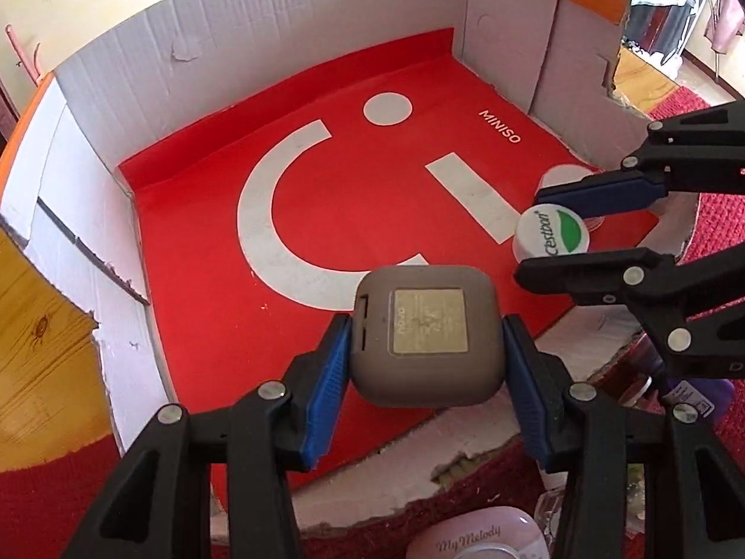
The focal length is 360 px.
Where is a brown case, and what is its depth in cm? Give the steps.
Position in the image: (414, 356)
Endpoints: (352, 336), (502, 336)
Span in the image = 502 − 352 = 150 px
Real span ≈ 4.7 cm
Depth = focal length × real span / span in the image = 360 × 4.7 / 150 = 11.3 cm
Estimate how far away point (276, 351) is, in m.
0.137
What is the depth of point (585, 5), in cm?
15.2
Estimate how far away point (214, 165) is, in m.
0.191
